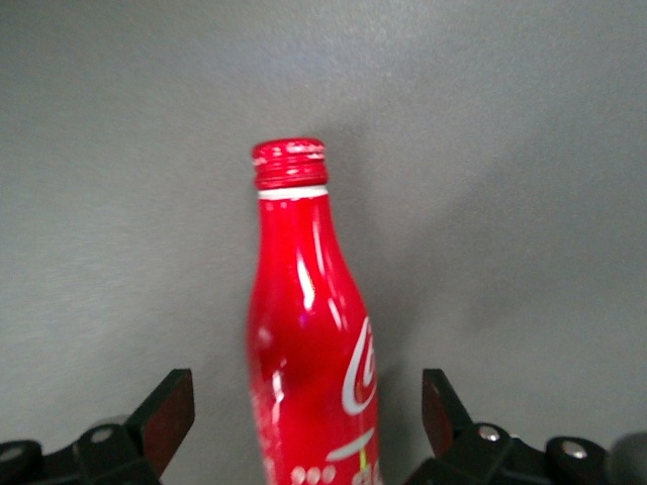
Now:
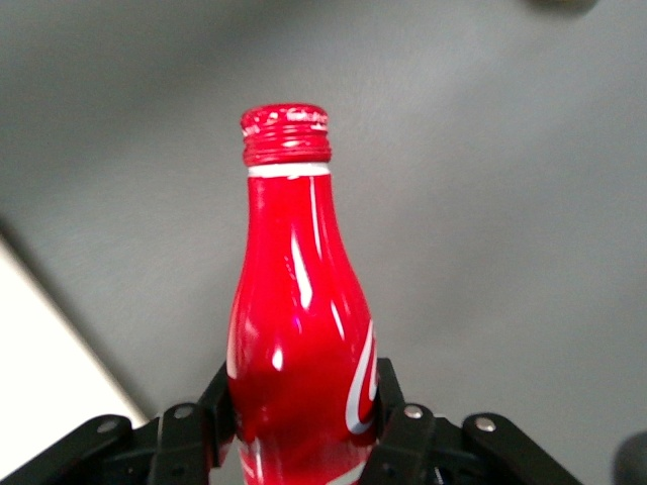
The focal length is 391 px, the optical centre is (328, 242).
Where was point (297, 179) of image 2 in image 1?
moved
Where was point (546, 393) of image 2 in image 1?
out of view
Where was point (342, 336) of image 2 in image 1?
moved
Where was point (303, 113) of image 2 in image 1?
moved
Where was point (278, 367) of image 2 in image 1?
moved
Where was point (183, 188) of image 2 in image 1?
[29, 133]
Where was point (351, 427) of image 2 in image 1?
moved
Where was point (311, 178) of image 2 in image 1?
moved
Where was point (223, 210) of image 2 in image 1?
[110, 168]
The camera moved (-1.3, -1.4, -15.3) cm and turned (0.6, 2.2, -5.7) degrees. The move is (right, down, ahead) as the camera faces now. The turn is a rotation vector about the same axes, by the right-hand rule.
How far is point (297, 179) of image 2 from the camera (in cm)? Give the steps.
In image 1: it moved, so can't triangulate
Depth by eye ≈ 12.2 cm
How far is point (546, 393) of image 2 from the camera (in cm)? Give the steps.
In image 1: out of view, so can't triangulate
Depth by eye ≈ 36.7 cm
